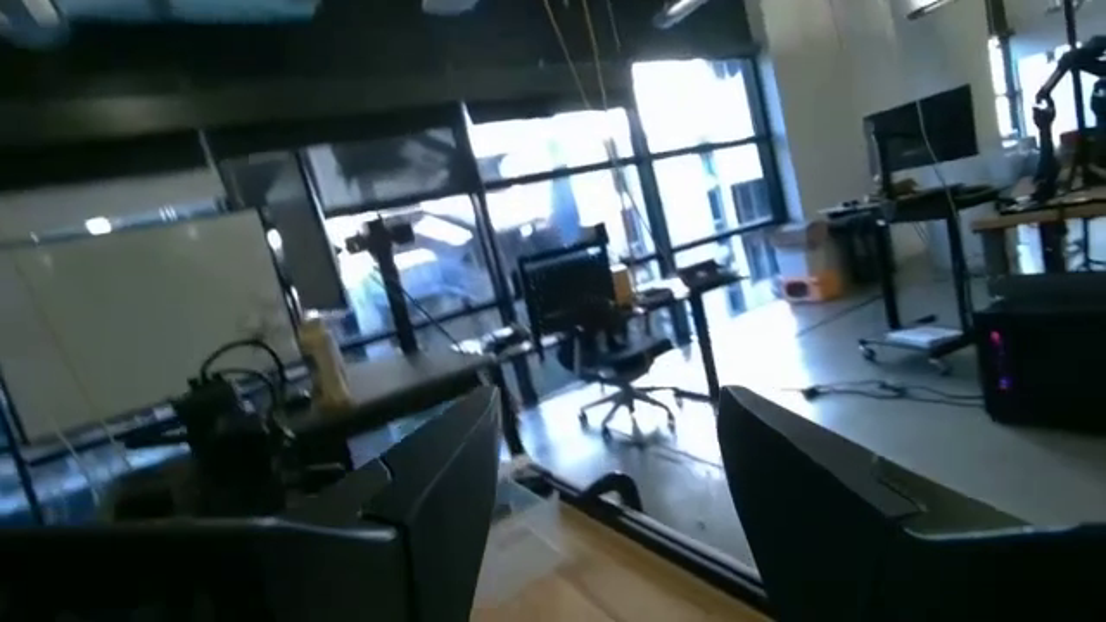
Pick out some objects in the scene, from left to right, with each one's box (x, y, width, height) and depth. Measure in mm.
1. whiteboard: [0, 213, 301, 228]; 2845 mm
2. black standing desk: [289, 349, 233, 105]; 1172 mm
3. black standing desk: [460, 270, 285, 184]; 3108 mm
4. black office chair: [518, 225, 158, 217]; 2764 mm
5. black computer monitor: [522, 244, 93, 89]; 2730 mm
6. cardboard box: [610, 264, 24, 44]; 3056 mm
7. cardboard box: [769, 219, 71, 61]; 5493 mm
8. cardboard box: [779, 270, 64, 32]; 5466 mm
9. black standing desk: [823, 187, 176, 183]; 3134 mm
10. black computer monitor: [864, 85, 114, 90]; 3086 mm
11. black computer tower: [973, 275, 133, 159]; 2319 mm

